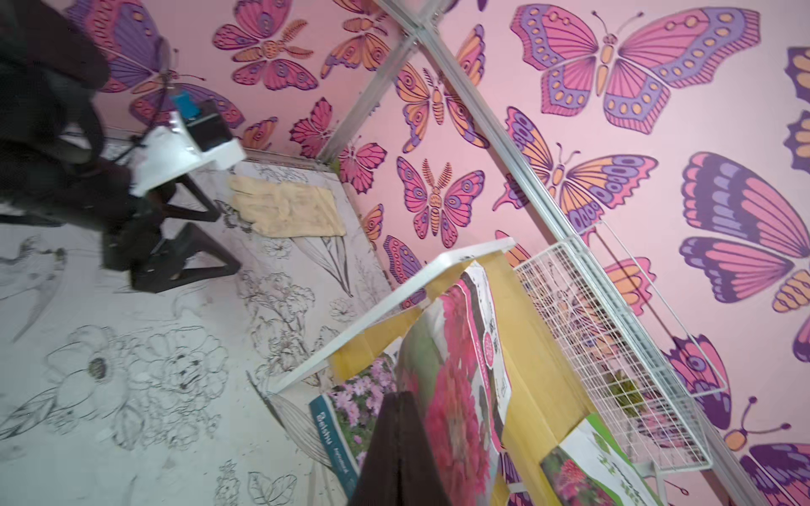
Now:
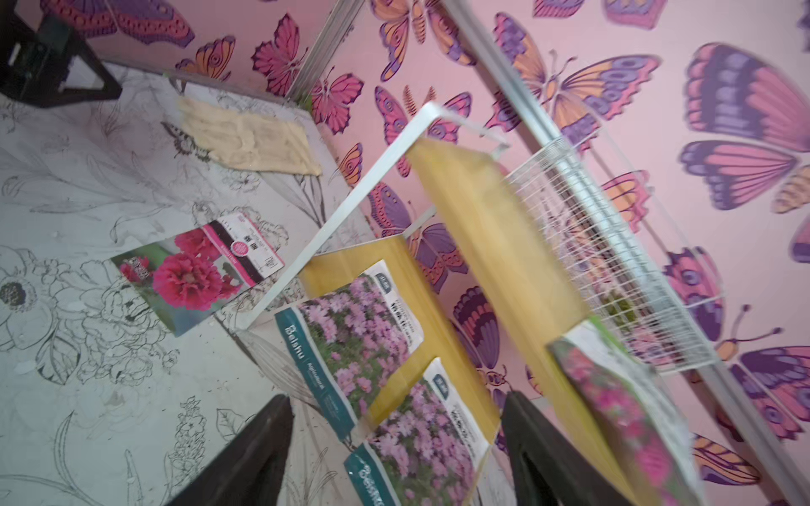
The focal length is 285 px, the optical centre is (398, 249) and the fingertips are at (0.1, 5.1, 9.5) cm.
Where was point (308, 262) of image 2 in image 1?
[336, 350]
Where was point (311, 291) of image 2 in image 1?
[338, 373]
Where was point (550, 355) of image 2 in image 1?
[543, 473]
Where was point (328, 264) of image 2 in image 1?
[352, 345]
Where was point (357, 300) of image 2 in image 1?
[377, 381]
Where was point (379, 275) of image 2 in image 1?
[397, 353]
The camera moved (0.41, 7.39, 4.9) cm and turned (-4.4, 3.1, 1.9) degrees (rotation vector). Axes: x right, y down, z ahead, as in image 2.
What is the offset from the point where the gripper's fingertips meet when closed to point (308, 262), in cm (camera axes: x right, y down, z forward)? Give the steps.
Match in image 1: (336, 350)
Lens distortion: small, but non-square pixels can throw off triangulation
Depth by eye: about 29.0 cm
Right of the camera = (x - centre x) * depth / focal length = (308 - 398) * 29.0 / 285 = -9.2 cm
Down from the camera = (y - centre y) * depth / focal length = (262 - 249) * 29.0 / 285 = 1.3 cm
Offset = (right, down, depth) - fingertips = (-9.2, 1.3, 29.0) - (0.1, 5.1, 9.5) = (-9.3, -3.8, 19.5) cm
Between the fingers? no
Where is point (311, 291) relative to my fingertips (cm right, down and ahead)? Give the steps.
Match in image 1: (338, 373)
Lens distortion: small, but non-square pixels can throw off triangulation
Depth by eye: about 29.3 cm
Right of the camera: about -8.9 cm
Down from the camera: about 4.0 cm
Offset = (right, down, depth) - fingertips = (-8.9, 4.0, 29.3) - (0.1, 5.1, 9.5) = (-9.0, -1.1, 19.8) cm
Between the fingers? no
